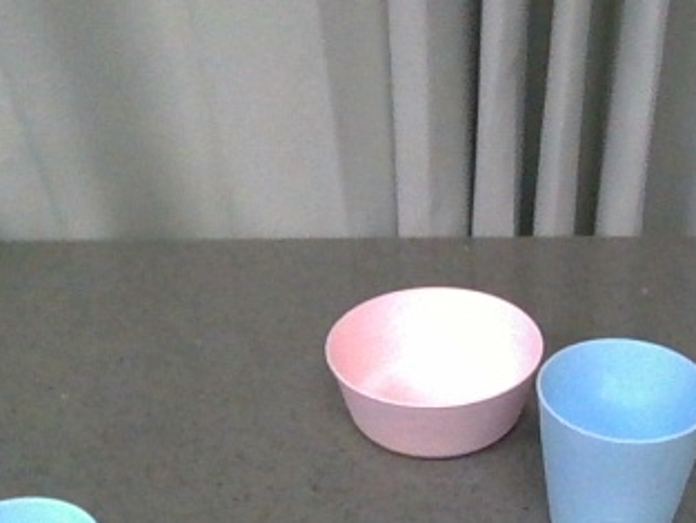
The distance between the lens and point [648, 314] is 23.3in.
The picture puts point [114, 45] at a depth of 27.3in.
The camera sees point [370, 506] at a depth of 17.3in.
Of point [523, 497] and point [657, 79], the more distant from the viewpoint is point [657, 79].
